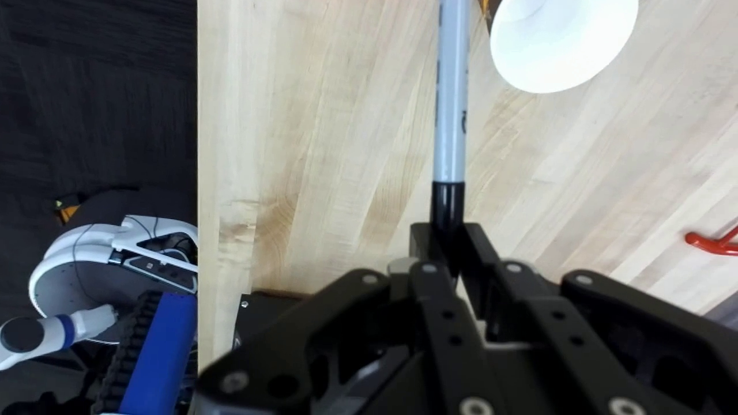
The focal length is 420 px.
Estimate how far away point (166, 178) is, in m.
1.588
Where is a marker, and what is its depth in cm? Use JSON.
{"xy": [451, 104], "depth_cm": 16.0}
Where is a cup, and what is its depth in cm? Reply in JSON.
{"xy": [565, 42], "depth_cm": 30.7}
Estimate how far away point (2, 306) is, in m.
2.079
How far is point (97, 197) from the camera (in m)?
1.561
